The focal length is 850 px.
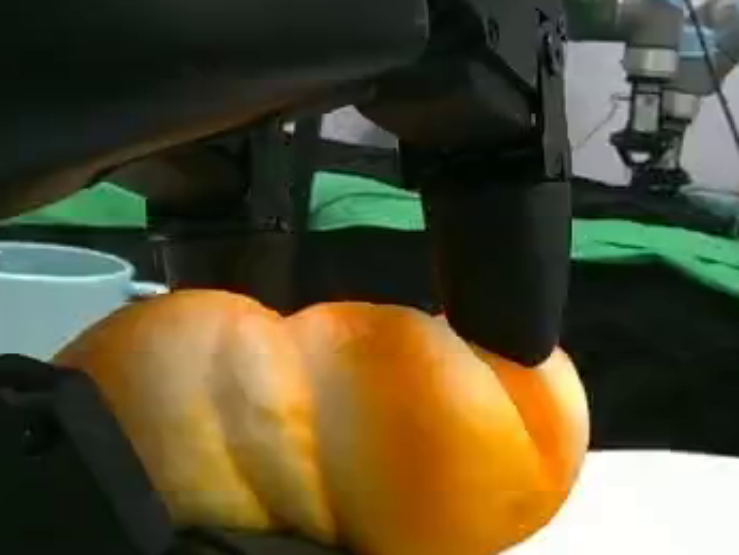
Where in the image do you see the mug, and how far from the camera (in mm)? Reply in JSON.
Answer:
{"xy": [46, 296], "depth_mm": 356}

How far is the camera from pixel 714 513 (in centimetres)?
44.4

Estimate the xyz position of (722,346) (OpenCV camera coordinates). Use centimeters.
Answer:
(32.5, 6.3, 75.2)

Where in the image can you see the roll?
[343,425]

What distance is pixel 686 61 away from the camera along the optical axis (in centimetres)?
121.9

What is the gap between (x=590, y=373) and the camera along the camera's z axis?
76.4 cm

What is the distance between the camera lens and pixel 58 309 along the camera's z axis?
1.179 feet

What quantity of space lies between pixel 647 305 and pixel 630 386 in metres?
0.08

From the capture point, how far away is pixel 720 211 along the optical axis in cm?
116.1

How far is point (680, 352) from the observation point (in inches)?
29.77

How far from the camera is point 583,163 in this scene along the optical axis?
1992 mm

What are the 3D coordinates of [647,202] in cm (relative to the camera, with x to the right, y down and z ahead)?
(39.0, -10.6, 115.8)

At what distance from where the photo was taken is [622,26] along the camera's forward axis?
1.16 metres

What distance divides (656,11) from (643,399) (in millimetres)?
626
